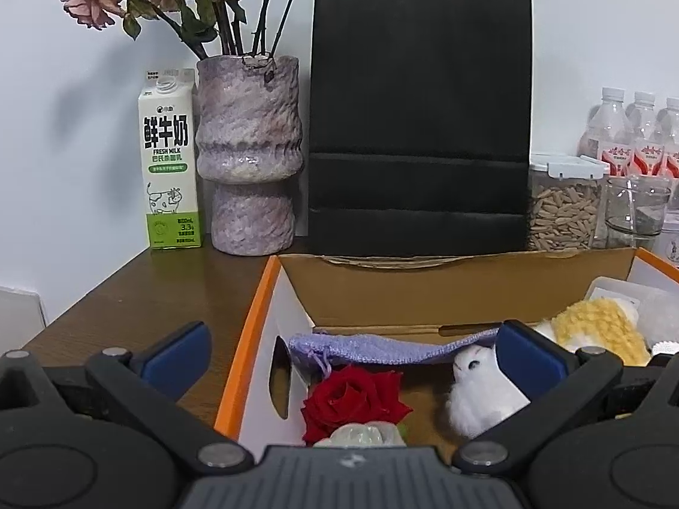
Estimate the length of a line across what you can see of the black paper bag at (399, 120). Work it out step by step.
True span ≈ 25.2 cm
Endpoints: (308, 119), (531, 122)
Apparent span = √((531 - 308)² + (122 - 119)²) = 223 px
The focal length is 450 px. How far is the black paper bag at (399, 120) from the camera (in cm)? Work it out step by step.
Distance from the camera = focal length · true span / apparent span = 450 · 25.2 / 223 = 50.9 cm
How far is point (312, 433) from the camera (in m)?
0.223
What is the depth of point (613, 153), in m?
0.527
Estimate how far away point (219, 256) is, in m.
0.532
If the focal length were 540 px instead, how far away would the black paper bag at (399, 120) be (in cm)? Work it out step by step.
Distance from the camera = focal length · true span / apparent span = 540 · 25.2 / 223 = 61.0 cm
